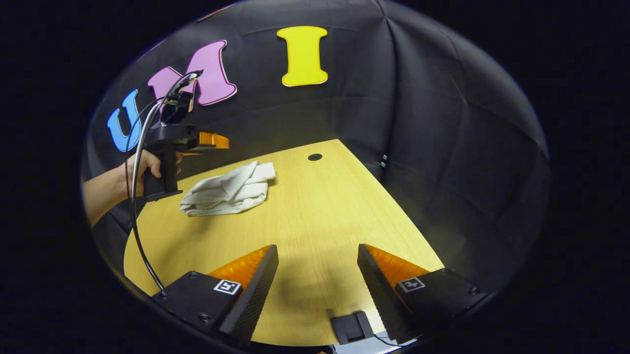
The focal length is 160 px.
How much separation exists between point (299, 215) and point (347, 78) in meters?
0.549

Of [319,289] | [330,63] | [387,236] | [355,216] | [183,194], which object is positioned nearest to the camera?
[319,289]

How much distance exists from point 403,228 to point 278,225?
270 millimetres

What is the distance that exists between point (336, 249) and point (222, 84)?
625 millimetres

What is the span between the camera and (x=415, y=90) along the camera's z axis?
388 mm

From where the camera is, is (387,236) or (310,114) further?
(310,114)

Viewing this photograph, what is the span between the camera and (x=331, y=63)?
399 mm

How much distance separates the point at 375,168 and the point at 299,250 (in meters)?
0.600

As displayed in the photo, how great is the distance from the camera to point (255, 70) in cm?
36.2

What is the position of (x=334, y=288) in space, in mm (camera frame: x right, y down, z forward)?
(31, 199, 200)

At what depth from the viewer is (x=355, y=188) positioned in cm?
40.1

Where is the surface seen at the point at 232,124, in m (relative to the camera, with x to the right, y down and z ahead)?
(-0.315, -0.241, 0.502)

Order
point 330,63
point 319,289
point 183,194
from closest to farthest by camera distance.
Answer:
1. point 319,289
2. point 330,63
3. point 183,194

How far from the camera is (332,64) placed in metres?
0.403

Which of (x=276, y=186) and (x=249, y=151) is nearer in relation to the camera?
(x=276, y=186)

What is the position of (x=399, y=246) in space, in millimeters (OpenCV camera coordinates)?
(154, 137, 239)

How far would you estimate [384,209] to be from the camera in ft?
1.055

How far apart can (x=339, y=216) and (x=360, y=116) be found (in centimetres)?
48.2

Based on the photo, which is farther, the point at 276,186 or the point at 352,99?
the point at 352,99

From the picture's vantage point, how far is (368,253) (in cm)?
12.1

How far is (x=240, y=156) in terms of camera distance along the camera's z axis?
2.071 feet

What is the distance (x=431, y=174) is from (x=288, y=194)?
49.5cm

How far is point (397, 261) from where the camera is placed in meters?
0.098
